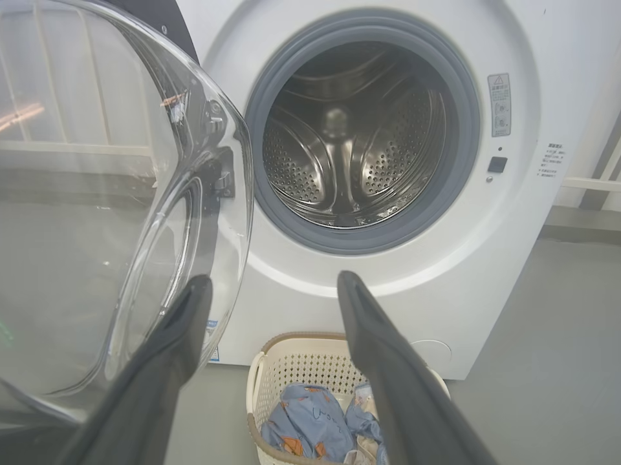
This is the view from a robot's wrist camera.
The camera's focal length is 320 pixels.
<question>What depth does the camera see the basket at (283, 368) at, in metres?</question>
<answer>0.581 m.</answer>
<question>How far does the point at (447, 228) lie from the point of view of this shot, in metres?</question>
<answer>The point at (447, 228) sits about 0.512 m away.</answer>
<question>Tell me if the point at (244, 33) is farther away than the point at (380, 212).</question>
<answer>no</answer>
<question>how far is the basket at (283, 368) from the point at (244, 33) in real life
Report lengths in metres.</question>
<answer>They're about 0.529 m apart.</answer>
<question>How far from the camera would you say the point at (613, 354) is, in metres?</question>
<answer>0.799 m.</answer>
<question>Quick one: depth of the point at (380, 271), in metres?</question>
<answer>I'd estimate 0.548 m.</answer>
